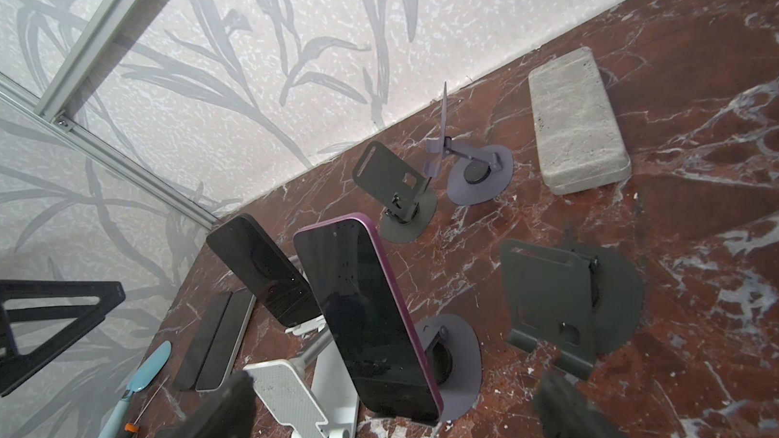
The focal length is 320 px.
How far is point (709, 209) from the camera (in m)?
0.235
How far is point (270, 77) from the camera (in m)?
0.596
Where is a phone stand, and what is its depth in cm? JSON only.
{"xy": [385, 177], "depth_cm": 37.2}
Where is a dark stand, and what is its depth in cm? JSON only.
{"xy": [574, 289], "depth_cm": 19.8}
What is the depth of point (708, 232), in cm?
22.9
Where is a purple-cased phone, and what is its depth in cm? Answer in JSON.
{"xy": [356, 217], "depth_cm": 19.9}
